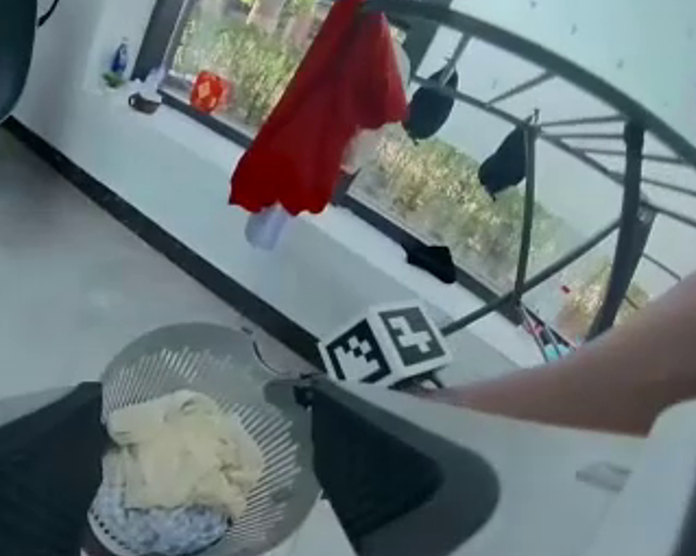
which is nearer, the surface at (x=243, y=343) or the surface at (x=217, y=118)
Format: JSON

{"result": "surface at (x=243, y=343)"}

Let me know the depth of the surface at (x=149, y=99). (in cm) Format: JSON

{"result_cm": 82.3}

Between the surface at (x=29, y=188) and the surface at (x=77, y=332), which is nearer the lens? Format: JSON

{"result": "surface at (x=77, y=332)"}

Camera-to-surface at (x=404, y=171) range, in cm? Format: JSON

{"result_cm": 113.3}

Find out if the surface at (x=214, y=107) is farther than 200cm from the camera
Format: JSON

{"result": false}

